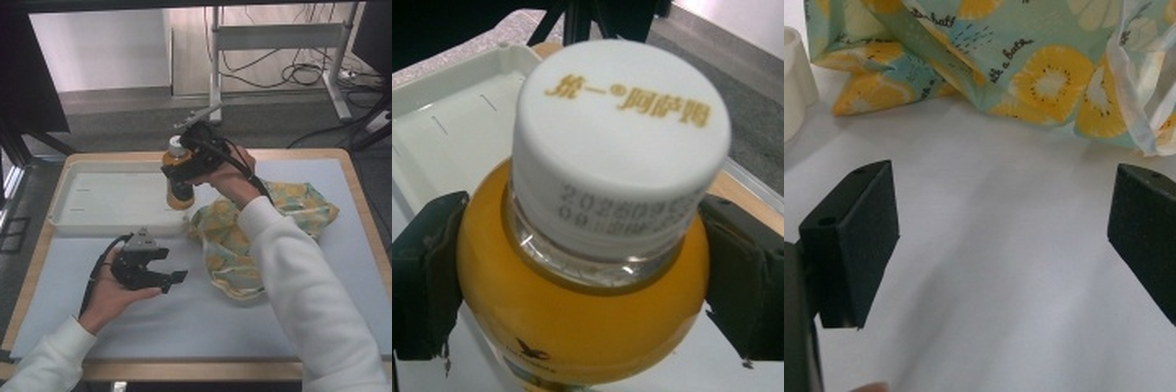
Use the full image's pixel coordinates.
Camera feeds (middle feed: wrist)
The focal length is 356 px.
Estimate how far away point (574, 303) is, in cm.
6.9
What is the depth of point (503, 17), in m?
1.322
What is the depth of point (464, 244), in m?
0.081
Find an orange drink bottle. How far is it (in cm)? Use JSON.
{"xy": [585, 319], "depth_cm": 6.9}
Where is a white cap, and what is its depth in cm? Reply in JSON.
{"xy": [621, 105], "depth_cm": 5.6}
